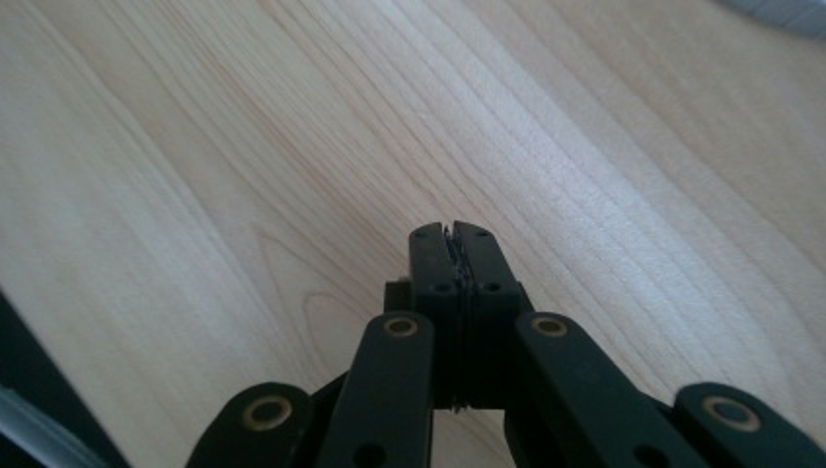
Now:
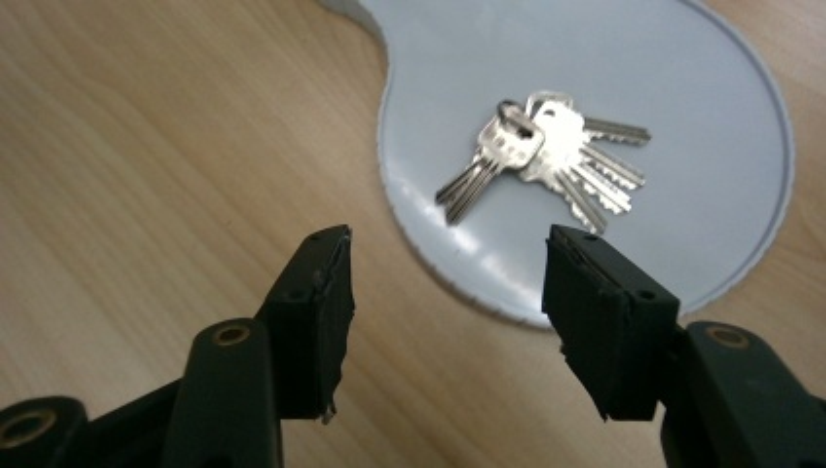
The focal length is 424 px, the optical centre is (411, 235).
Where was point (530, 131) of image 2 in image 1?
out of view
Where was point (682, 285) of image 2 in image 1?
out of view
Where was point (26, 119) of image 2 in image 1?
out of view
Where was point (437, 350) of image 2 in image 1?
[670, 54]
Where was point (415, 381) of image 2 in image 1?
[639, 88]
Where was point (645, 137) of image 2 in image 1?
out of view
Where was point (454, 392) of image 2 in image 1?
[686, 104]
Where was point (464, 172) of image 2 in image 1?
out of view
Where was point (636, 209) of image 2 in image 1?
out of view
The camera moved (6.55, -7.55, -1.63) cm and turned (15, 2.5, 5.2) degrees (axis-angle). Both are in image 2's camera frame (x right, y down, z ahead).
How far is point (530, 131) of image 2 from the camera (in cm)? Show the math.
Match in image 1: out of view, so can't triangulate
Estimated depth ≈ 17.8 cm
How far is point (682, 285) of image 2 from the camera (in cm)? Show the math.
Match in image 1: out of view, so can't triangulate
Estimated depth ≈ 15.8 cm
